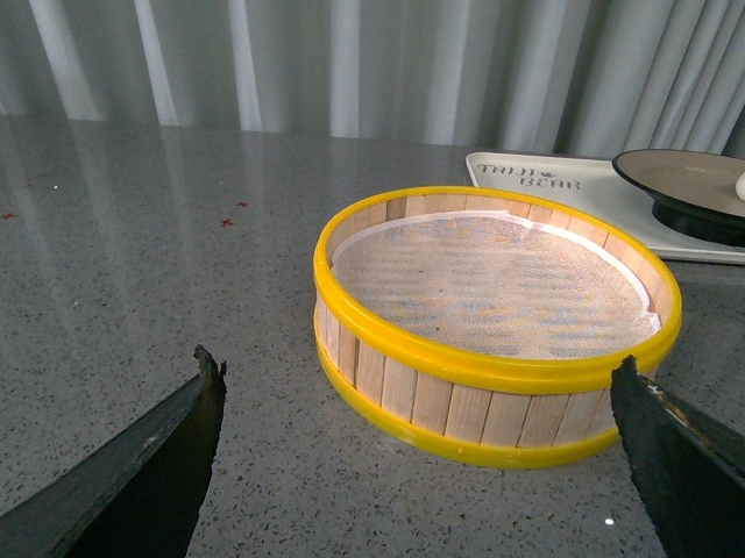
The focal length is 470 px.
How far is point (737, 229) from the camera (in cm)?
45.3
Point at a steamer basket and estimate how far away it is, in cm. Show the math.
Position in the image: (463, 406)
Endpoints: (315, 283), (655, 368)
Span in pixels = √((655 - 315)² + (368 - 283)²) = 350 px
Actual span ≈ 17.6 cm
Depth = focal length × actual span / span in pixels = 470 × 17.6 / 350 = 23.6 cm
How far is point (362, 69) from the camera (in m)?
0.680
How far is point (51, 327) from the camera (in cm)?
31.2
